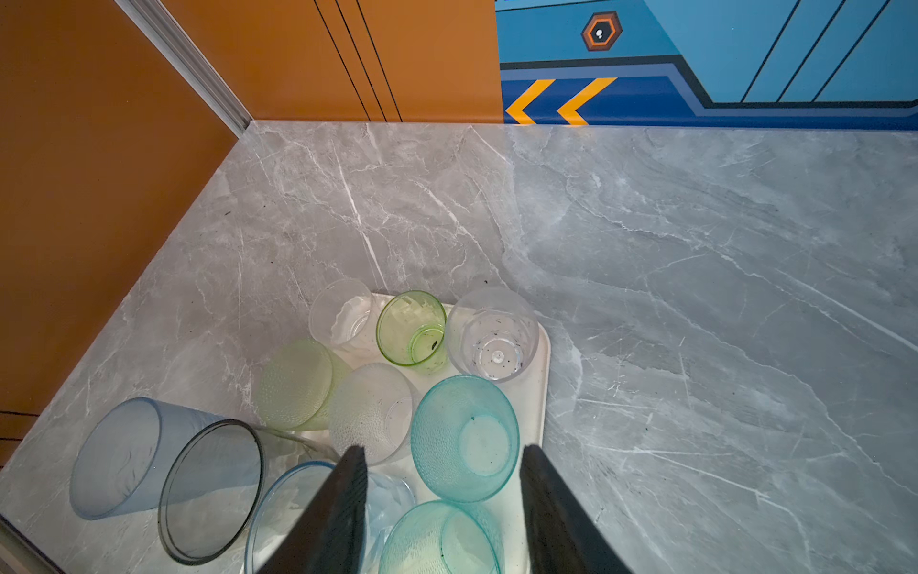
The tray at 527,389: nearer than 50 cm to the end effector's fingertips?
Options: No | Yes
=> Yes
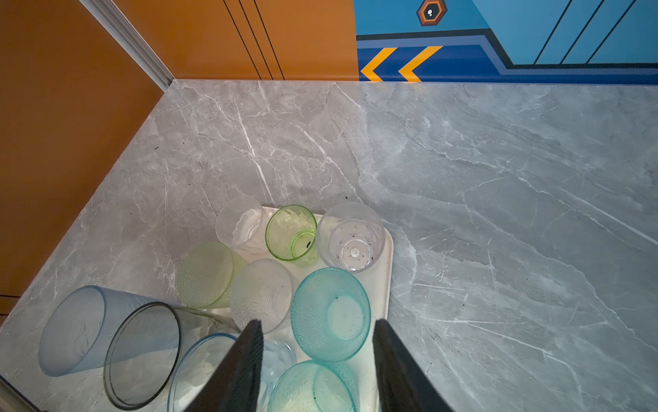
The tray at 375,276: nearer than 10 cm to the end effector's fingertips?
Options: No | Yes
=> No
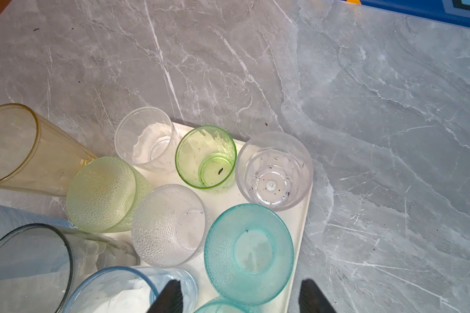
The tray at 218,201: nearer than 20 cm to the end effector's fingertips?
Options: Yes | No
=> No
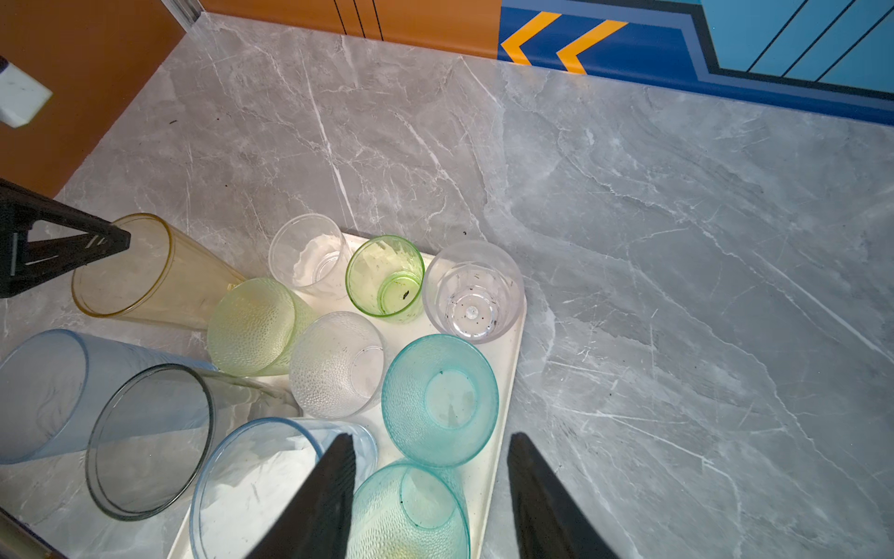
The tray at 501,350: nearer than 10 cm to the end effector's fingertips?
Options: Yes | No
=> No
